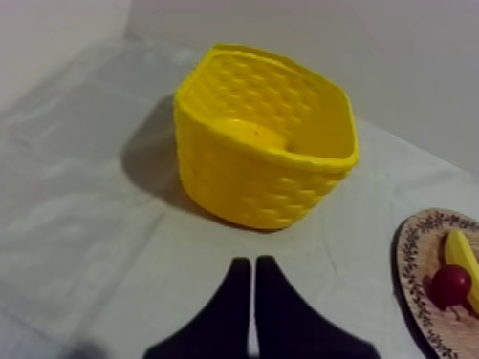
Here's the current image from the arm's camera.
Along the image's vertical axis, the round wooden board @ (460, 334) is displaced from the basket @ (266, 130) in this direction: down.
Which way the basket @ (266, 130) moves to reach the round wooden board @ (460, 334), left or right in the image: right.
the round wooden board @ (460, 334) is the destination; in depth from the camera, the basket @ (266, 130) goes closer
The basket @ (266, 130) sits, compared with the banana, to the left in the photo.
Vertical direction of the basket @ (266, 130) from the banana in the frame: up
